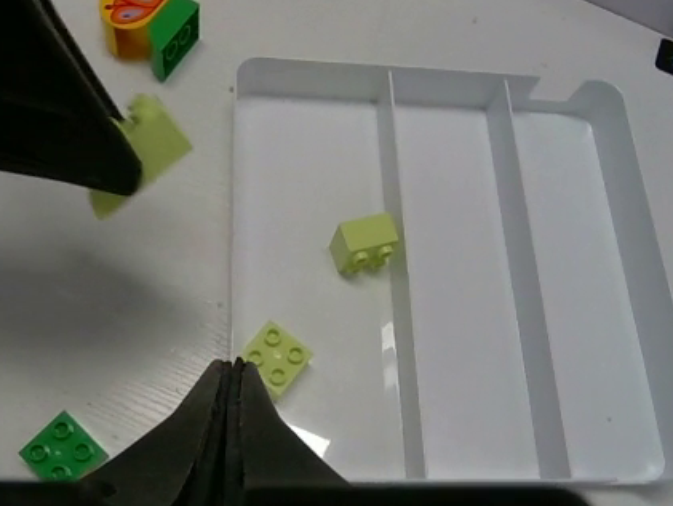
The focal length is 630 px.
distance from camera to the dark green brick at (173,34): 40.8 centimeters
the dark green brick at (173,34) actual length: 5.1 centimeters
